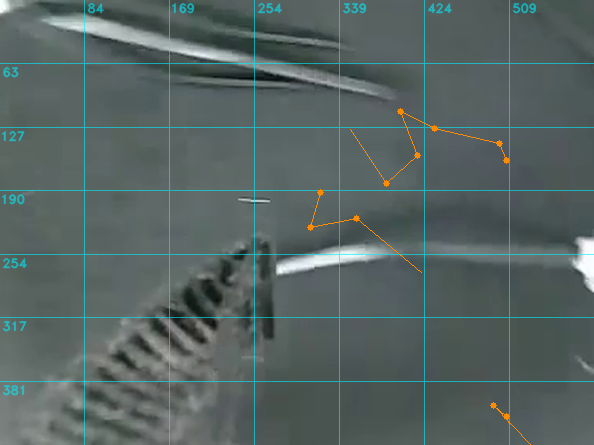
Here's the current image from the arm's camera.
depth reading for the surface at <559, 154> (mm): 256
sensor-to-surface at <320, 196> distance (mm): 260
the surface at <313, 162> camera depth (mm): 256
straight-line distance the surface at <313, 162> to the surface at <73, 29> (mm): 93
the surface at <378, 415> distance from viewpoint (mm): 289
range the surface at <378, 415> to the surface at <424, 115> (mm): 120
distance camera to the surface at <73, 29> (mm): 243
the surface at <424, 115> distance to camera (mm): 251
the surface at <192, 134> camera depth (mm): 253
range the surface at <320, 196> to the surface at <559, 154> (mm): 88
